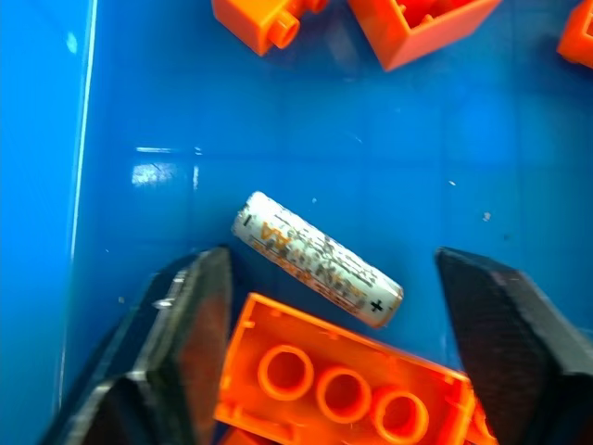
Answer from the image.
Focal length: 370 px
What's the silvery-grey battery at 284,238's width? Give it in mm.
approx. 13 millimeters
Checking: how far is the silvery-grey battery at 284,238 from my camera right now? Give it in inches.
approx. 3.6 inches
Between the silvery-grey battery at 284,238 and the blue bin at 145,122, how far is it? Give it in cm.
approx. 5.2 centimeters
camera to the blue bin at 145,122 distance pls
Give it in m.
approx. 0.102 meters
